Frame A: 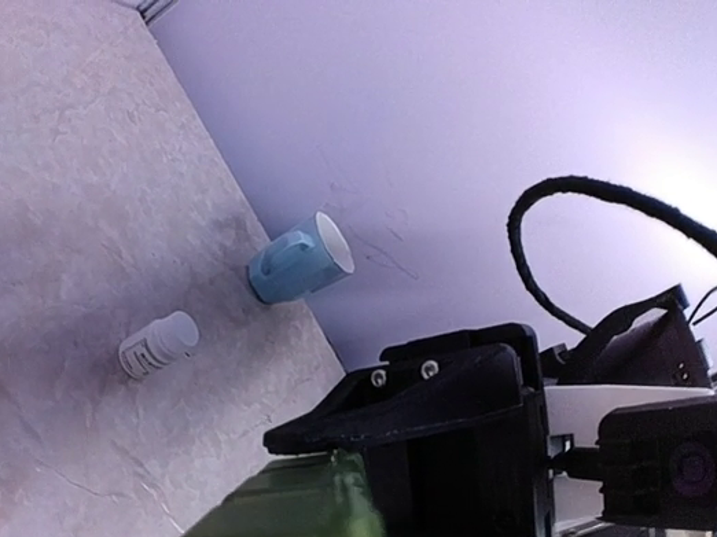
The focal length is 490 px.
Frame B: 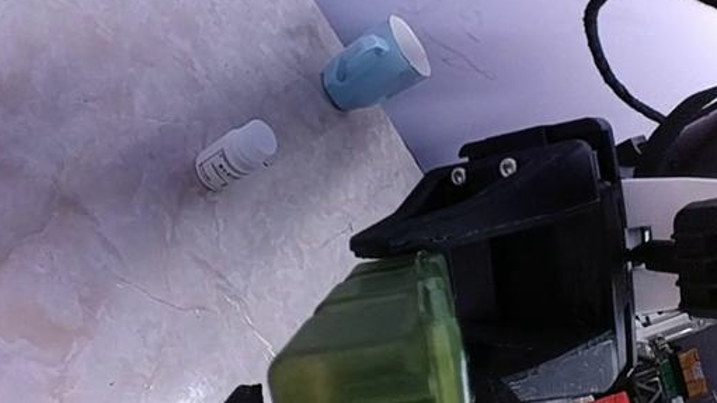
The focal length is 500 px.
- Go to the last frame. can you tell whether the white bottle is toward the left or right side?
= left
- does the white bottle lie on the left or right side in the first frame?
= left
